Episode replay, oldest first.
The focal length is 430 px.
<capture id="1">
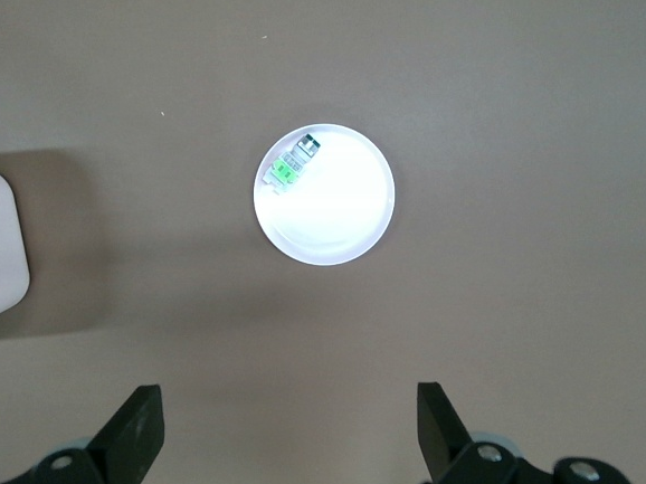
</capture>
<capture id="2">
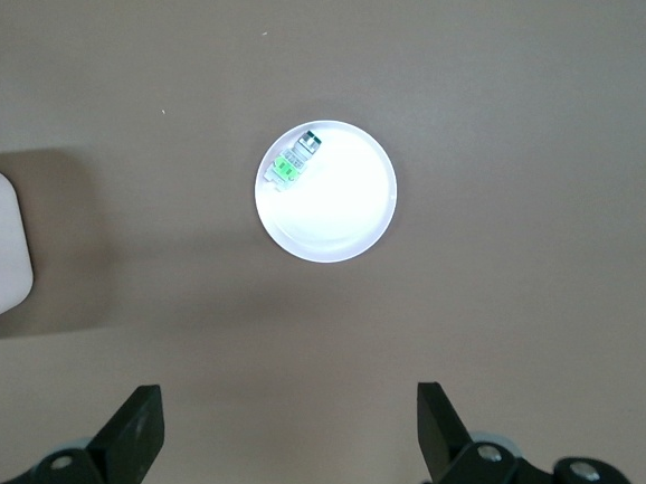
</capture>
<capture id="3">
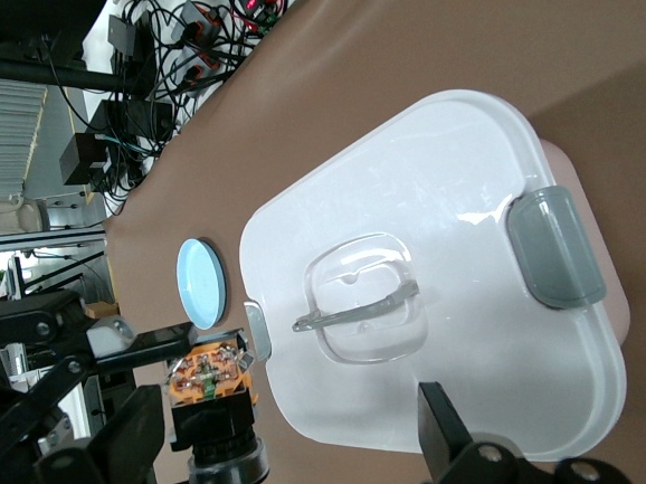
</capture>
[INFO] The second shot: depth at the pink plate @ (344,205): 57.8 cm
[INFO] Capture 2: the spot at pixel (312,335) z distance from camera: 61.2 cm
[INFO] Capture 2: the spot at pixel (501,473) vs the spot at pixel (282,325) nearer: the spot at pixel (501,473)
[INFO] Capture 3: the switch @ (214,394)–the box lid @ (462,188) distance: 19.4 cm
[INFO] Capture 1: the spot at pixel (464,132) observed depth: 56.8 cm
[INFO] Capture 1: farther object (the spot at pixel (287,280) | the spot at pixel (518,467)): the spot at pixel (287,280)
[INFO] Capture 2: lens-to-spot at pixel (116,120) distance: 56.9 cm
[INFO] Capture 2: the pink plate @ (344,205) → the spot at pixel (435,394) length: 45.1 cm
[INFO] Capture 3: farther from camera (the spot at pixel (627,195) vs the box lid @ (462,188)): the spot at pixel (627,195)
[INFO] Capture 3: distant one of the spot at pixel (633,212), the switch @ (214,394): the spot at pixel (633,212)
